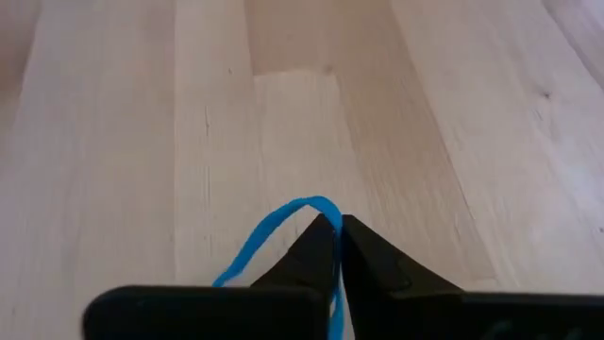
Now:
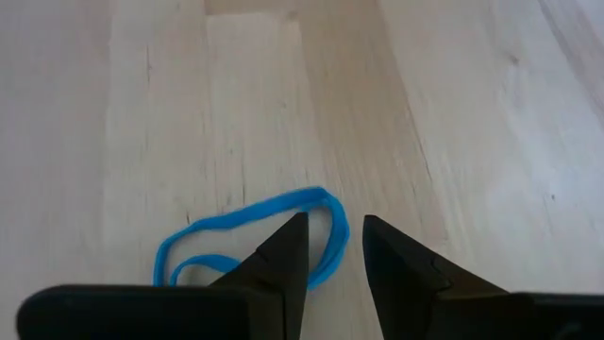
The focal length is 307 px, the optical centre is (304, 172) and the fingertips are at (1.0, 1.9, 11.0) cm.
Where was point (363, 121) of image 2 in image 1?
[403, 162]
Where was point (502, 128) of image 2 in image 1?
[540, 162]
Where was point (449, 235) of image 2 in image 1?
[497, 273]
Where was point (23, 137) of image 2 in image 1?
[102, 190]
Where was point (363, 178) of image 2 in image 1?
[406, 216]
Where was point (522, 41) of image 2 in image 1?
[552, 75]
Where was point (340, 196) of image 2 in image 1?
[385, 233]
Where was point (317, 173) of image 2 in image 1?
[363, 211]
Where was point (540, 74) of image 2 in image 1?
[573, 106]
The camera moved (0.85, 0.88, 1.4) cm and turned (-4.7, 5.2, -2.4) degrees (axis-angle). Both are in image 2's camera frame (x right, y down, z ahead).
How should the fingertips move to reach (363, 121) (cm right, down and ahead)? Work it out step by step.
In image 1: (403, 162)
Lens distortion: small
Corrected for the turn = (403, 162) rotated by (4.7, -5.2, 2.4) degrees = (374, 141)
Shift in y = 141 - 121 = 20 px
Pixels from centre = 141 - 172 = -31 px
Depth = (focal length * move down - pixels from centre * move ahead) / shift = (307 * 0.88 - (-31) * 1.4) / 20 = (270.16 - (-43.4)) / 20 = 313.56 / 20 = 15.7 cm
Right of the camera = (x - centre x) * depth / focal length = (363 - 304) * 15.7 / 307 = 3.0 cm
Down from the camera = (y - centre y) * depth / focal length = (121 - 172) * 15.7 / 307 = -2.6 cm
Offset = (right, down, depth) - fingertips = (3.0, -2.6, 15.7) - (1.0, 1.9, 11.0) = (2.0, -4.5, 4.7) cm
Would closing now pinch that exact spot? no
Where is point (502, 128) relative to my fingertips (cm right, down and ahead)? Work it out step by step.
In image 1: (540, 162)
Lens distortion: small
Corrected for the turn = (540, 162) rotated by (4.7, -5.2, 2.4) degrees = (500, 147)
Shift in y = 147 - 128 = 19 px
Pixels from centre = 147 - 172 = -25 px
Depth = (focal length * move down - pixels from centre * move ahead) / shift = (307 * 0.88 - (-25) * 1.4) / 19 = (270.16 - (-35)) / 19 = 305.16 / 19 = 16.1 cm
Right of the camera = (x - centre x) * depth / focal length = (502 - 304) * 16.1 / 307 = 10.4 cm
Down from the camera = (y - centre y) * depth / focal length = (128 - 172) * 16.1 / 307 = -2.3 cm
Offset = (right, down, depth) - fingertips = (10.4, -2.3, 16.1) - (1.0, 1.9, 11.0) = (9.4, -4.2, 5.1) cm
Would closing now pinch that exact spot? no
